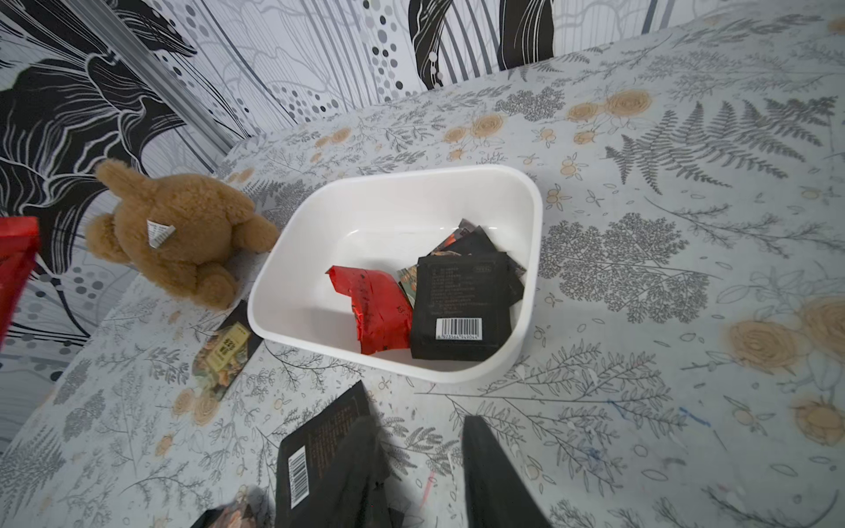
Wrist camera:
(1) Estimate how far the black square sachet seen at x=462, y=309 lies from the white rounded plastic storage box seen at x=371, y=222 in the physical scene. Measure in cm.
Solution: 16 centimetres.
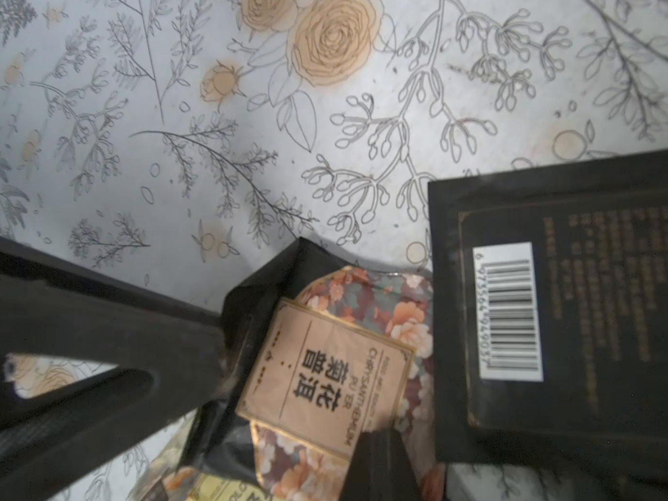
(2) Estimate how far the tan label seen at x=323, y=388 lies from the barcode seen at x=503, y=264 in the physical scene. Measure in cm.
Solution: 7 centimetres.
